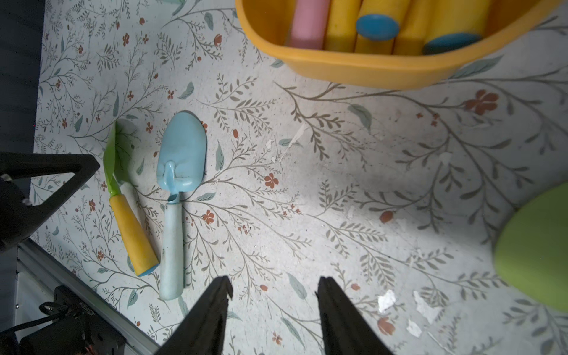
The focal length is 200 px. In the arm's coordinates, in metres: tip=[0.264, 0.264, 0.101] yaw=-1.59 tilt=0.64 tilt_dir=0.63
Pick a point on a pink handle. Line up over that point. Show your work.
Pink handle: pixel (312, 33)
Going straight down, the gripper lands at: (318, 238)
Error right in the picture ≈ 0.005 m, after correcting for the viewing angle (in raw pixels, the point is left of the landing spot)
Error up in the picture ≈ 0.147 m
Picture right, in the arm's axes = (cos(yaw), sin(yaw)) = (cos(-1.59), sin(-1.59)) = (-0.019, -1.000)
Picture up, in the arm's axes = (-sin(yaw), cos(yaw)) = (1.000, -0.019)
Move = error right * picture right + error up * picture up = 0.005 * (-0.019, -1.000) + 0.147 * (1.000, -0.019) = (0.147, -0.008) m
Target = tip + move = (0.264, 0.264) + (0.147, -0.008) = (0.411, 0.256) m
Distance to move = sqrt(0.147^2 + (-0.008)^2) = 0.147 m
Lined up to begin with (within 0.02 m)? 0.147 >= 0.02, so no
